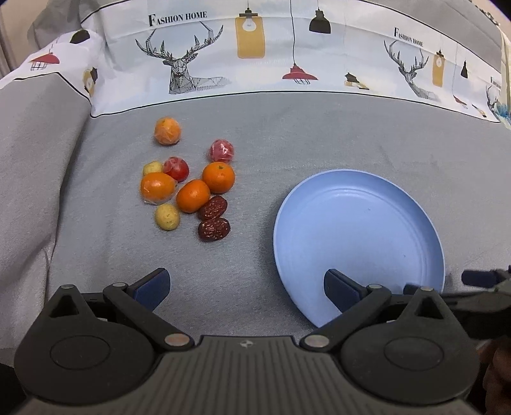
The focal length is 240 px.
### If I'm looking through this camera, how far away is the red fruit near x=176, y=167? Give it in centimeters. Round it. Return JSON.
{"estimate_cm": 27}

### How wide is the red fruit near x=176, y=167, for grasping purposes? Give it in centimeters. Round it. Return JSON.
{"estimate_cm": 3}

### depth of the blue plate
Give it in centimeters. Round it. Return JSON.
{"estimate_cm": 25}

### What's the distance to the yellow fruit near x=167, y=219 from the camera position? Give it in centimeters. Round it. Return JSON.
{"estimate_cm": 24}

